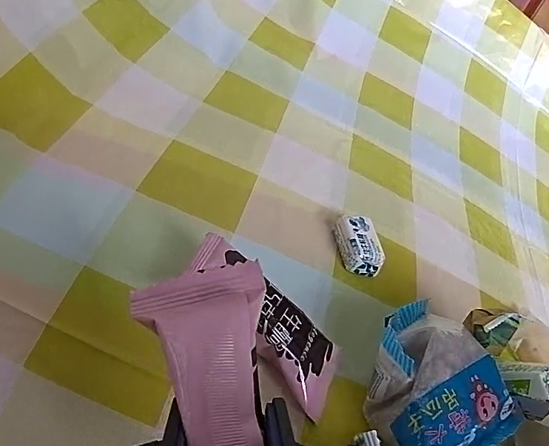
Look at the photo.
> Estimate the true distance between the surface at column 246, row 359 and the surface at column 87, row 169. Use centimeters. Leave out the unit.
16.2
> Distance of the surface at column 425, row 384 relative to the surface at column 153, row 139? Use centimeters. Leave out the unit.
19.9
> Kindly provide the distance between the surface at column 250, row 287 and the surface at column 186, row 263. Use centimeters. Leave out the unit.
9.7
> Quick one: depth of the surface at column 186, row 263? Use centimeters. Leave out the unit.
21.0
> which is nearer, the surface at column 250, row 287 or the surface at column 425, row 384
surface at column 250, row 287
